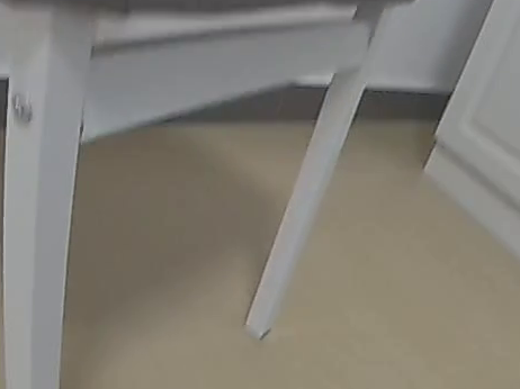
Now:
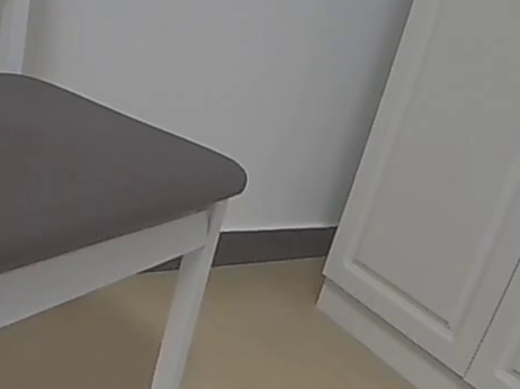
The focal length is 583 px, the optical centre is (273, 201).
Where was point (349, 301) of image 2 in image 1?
[463, 169]
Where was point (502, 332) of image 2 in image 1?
out of view
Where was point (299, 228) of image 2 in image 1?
[409, 89]
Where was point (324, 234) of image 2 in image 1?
[437, 96]
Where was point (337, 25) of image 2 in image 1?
out of view
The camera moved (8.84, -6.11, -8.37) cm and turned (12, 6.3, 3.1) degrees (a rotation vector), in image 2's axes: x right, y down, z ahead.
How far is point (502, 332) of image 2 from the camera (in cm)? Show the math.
Same point in image 1: out of view, so can't triangulate
Estimated depth ≈ 95.3 cm
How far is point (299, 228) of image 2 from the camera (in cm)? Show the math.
Same point in image 1: (409, 89)
Lens distortion: small
Without the rotation = (409, 89) rotated by (-12, -6.3, -3.1) degrees = (338, 208)
Shift in x = 338 − 299 = 39 px
Pixels from centre = 338 − 273 = 65 px
Depth = (focal length × move right − pixels from centre × move ahead) ÷ shift = (583 × 8.84 − 65 × (-8.37)) ÷ 39 = (5153.72 − (-544.05)) ÷ 39 = 5697.77 ÷ 39 = 146.1 cm
